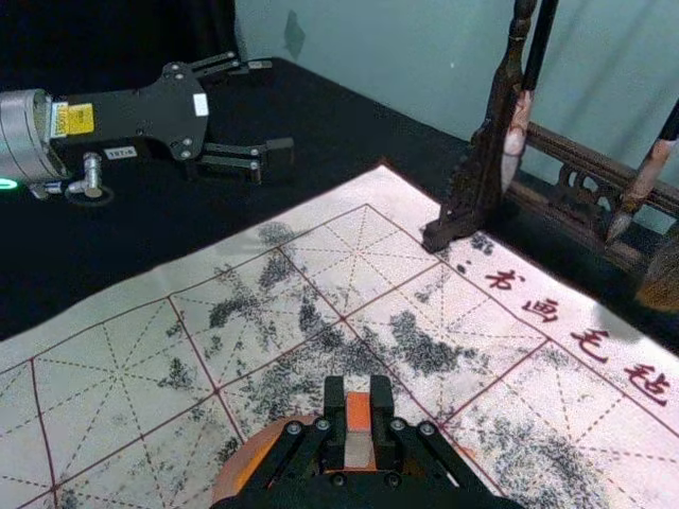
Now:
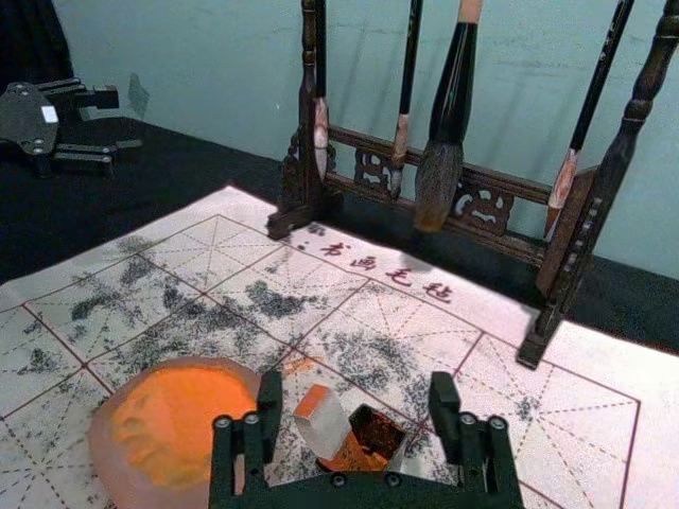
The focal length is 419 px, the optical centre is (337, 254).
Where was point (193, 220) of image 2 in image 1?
[339, 208]
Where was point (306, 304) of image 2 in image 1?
[460, 360]
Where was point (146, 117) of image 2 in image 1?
[300, 59]
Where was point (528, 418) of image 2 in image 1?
out of view
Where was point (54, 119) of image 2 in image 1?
[205, 110]
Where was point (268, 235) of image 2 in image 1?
[423, 245]
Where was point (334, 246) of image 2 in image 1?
[503, 274]
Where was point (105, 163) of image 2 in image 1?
[252, 170]
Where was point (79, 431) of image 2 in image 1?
[205, 475]
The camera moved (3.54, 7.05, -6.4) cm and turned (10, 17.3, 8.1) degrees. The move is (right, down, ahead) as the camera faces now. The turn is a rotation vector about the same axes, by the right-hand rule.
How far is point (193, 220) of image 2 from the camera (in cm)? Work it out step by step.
In image 1: (339, 208)
Lens distortion: small
With the camera's turn undone = (339, 208) rotated by (-10, -17.3, -8.1) degrees = (207, 291)
Disparity in y = 291 - 220 = 71 px
Pixels from centre = 291 - 254 = 37 px
Depth = (focal length * move down - pixels from centre * move ahead) / disparity = (419 * 7.05 - 37 * (-6.4)) / 71 = (2953.95 - (-236.8)) / 71 = 3190.75 / 71 = 44.9 cm
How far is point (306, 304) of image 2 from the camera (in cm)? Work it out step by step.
In image 1: (460, 360)
Lens distortion: small
With the camera's turn undone = (460, 360) rotated by (-10, -17.3, -8.1) degrees = (352, 425)
Disparity in y = 425 - 304 = 121 px
Pixels from centre = 425 - 254 = 171 px
Depth = (focal length * move down - pixels from centre * move ahead) / disparity = (419 * 7.05 - 171 * (-6.4)) / 121 = (2953.95 - (-1094.4)) / 121 = 4048.35 / 121 = 33.5 cm
